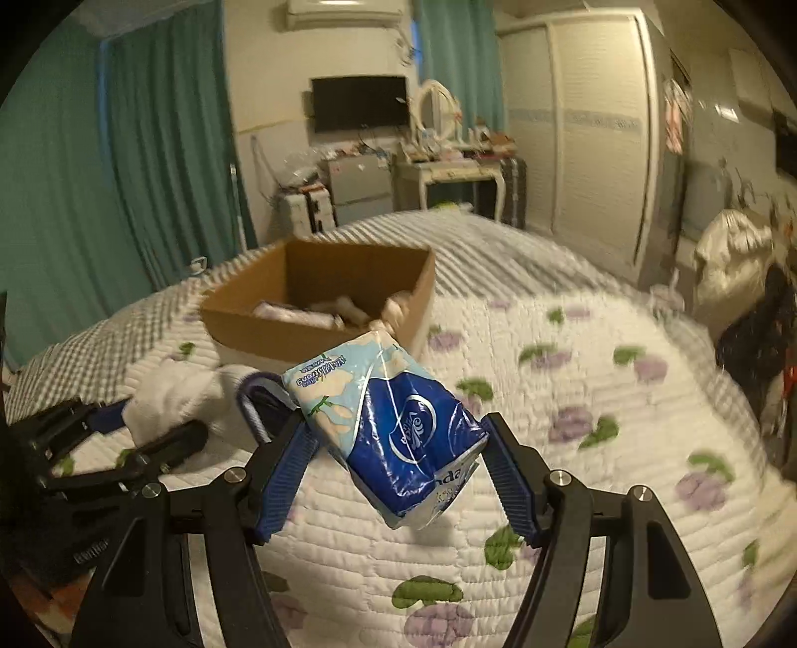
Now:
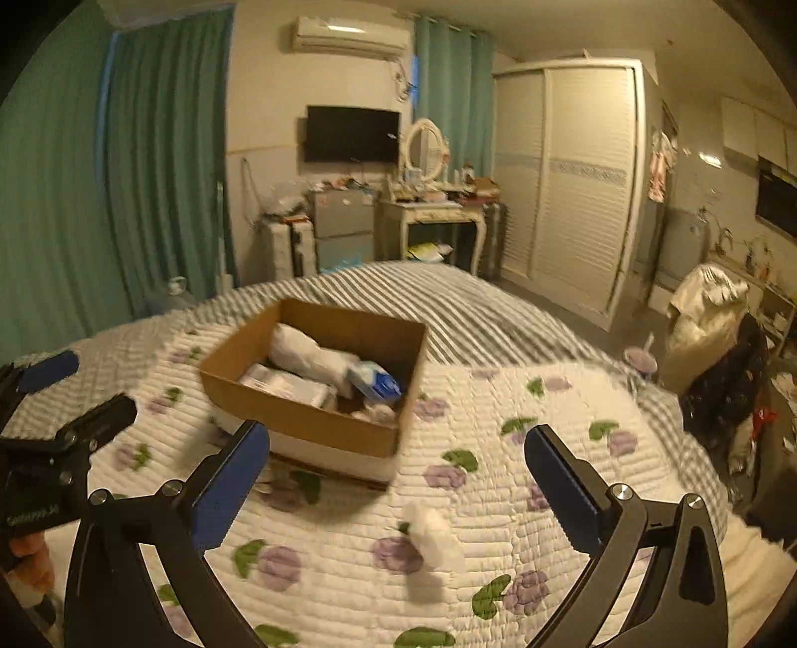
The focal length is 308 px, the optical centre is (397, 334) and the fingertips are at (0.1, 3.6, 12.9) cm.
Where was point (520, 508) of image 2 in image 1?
[541, 439]
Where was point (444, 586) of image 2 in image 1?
[452, 528]
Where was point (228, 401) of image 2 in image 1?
[231, 337]
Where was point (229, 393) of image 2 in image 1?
[233, 328]
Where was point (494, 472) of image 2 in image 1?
[511, 401]
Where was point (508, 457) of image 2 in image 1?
[527, 385]
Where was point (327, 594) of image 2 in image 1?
[322, 534]
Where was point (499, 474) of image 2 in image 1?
[517, 403]
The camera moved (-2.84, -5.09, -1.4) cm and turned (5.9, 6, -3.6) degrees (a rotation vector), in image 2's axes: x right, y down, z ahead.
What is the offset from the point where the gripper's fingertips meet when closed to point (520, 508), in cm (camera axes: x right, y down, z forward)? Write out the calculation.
In image 1: (541, 439)
Lens distortion: too large to triangulate
Estimated depth: about 25.9 cm
Right of the camera: about 12.5 cm
Down from the camera: about 17.7 cm
From the fingertips = (right, down, depth) - fingertips = (12.5, 17.7, 25.9) - (0.1, 3.6, 12.9) = (12.4, 14.1, 13.0) cm
Between the fingers? no
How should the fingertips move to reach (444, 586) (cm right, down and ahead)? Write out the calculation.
In image 1: (452, 528)
Lens distortion: too large to triangulate
Estimated depth: about 19.7 cm
Right of the camera: about 4.0 cm
Down from the camera: about 21.8 cm
From the fingertips = (right, down, depth) - fingertips = (4.0, 21.8, 19.7) - (0.1, 3.6, 12.9) = (3.9, 18.2, 6.8) cm
Between the fingers? no
